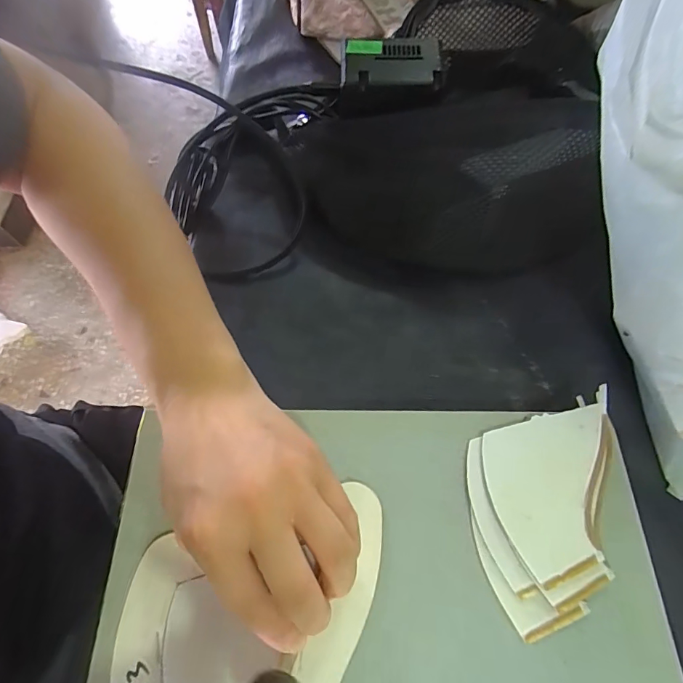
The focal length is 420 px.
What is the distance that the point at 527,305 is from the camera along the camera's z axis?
0.31 metres

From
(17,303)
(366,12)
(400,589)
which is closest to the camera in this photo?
(400,589)

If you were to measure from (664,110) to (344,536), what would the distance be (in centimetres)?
27.8

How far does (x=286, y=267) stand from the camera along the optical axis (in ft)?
1.07

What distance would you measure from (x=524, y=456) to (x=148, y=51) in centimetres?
186.5

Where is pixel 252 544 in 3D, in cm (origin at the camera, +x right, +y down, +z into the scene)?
(-3.7, 8.4, 17.4)

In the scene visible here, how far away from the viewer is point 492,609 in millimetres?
215

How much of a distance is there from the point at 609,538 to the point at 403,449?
0.12 m

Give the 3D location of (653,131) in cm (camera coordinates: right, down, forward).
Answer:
(17.6, -11.8, 23.6)

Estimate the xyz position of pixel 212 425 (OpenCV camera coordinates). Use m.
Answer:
(-0.062, 0.040, 0.202)

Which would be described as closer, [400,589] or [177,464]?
[177,464]

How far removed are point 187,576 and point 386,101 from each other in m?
0.33

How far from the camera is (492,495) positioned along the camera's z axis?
232 mm

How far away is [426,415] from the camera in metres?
0.26

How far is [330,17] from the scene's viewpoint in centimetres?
40.0

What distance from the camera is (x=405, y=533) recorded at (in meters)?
0.23

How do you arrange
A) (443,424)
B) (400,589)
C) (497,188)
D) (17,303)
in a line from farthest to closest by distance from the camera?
(17,303) → (497,188) → (443,424) → (400,589)

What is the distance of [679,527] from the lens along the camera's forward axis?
255 mm

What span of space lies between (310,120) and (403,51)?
0.09m

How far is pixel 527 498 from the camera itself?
0.23 m

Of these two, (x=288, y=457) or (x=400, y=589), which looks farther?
(x=400, y=589)

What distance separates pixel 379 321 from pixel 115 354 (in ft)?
3.16

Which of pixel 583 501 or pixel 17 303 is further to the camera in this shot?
pixel 17 303
